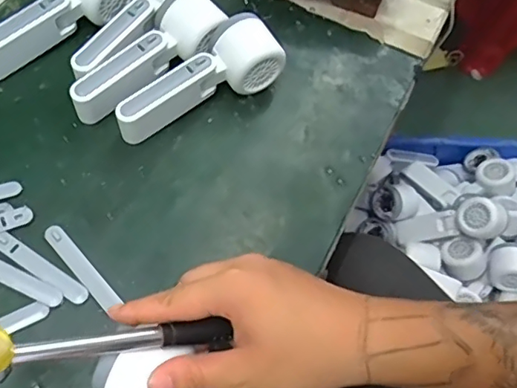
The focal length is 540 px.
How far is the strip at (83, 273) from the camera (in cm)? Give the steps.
Edges: (48, 227), (114, 305)
Real span ≈ 8.2 cm
Apparent span = √((114 - 48)² + (305 - 227)²) = 102 px
Depth = focal length × real span / apparent span = 540 × 8.2 / 102 = 43.4 cm
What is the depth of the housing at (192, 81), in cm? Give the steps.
Edges: (126, 142), (270, 31)
Real span ≈ 16.6 cm
Apparent span = √((270 - 126)² + (142 - 31)²) = 182 px
Depth = focal length × real span / apparent span = 540 × 16.6 / 182 = 49.3 cm
